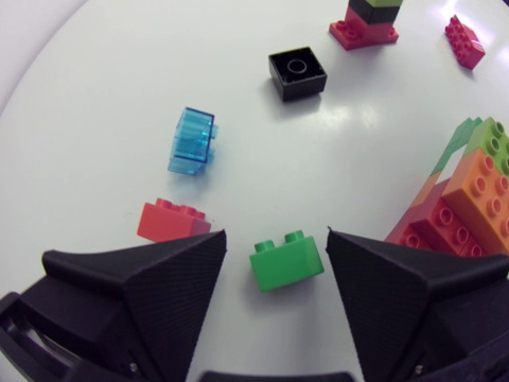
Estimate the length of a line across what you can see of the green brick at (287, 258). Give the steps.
Actual span ≈ 3.2 cm
Edge pixels: (252, 270), (316, 249)
Apparent span = √((316 - 252)² + (270 - 249)²) = 67 px
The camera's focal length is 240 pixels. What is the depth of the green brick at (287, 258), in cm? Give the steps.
Depth = focal length · actual span / apparent span = 240 · 3.2 / 67 = 11.5 cm
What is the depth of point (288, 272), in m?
0.107
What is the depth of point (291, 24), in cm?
19.6
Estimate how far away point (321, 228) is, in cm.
14.0
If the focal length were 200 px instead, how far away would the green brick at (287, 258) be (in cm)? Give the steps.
Depth = focal length · actual span / apparent span = 200 · 3.2 / 67 = 9.6 cm
